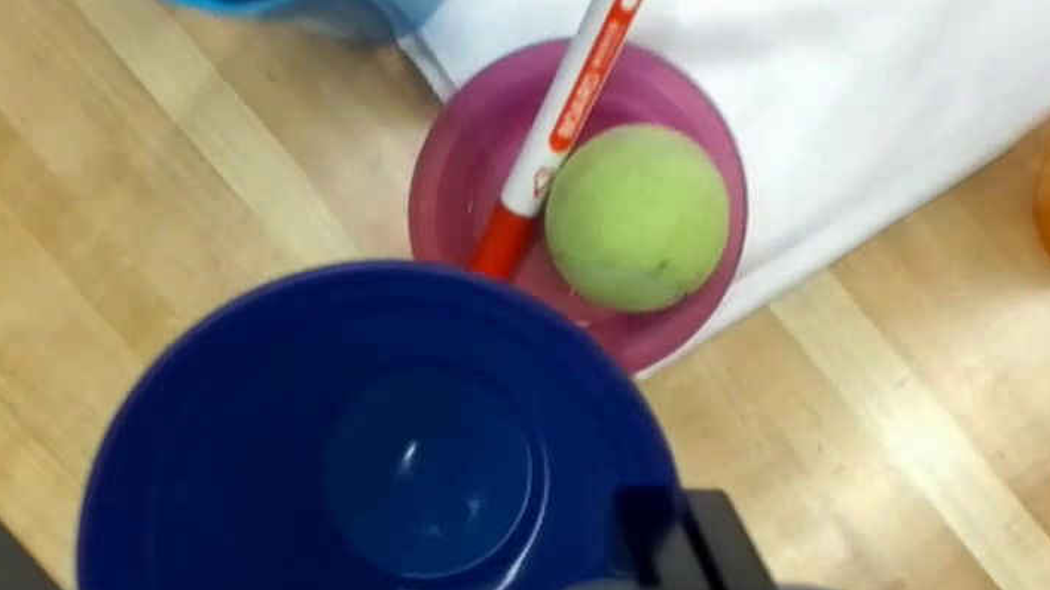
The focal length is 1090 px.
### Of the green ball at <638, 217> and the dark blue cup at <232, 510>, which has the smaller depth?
dark blue cup

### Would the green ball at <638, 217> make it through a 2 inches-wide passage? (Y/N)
N

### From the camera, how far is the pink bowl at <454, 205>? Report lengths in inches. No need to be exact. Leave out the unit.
16

